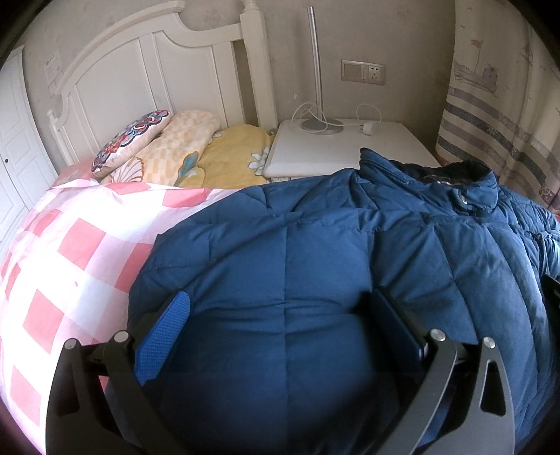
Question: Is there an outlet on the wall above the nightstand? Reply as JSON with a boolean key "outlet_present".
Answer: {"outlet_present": true}

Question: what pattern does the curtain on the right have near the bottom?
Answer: It has horizontal stripes in darker and lighter tones.

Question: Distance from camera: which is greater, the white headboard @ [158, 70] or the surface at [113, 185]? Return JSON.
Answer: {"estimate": "white headboard @ [158, 70]"}

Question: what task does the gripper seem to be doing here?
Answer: It seems to be handling a puffy blue jacket over a bed, maybe to fold it or lay it out.

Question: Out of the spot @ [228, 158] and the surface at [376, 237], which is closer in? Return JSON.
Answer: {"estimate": "surface at [376, 237]"}

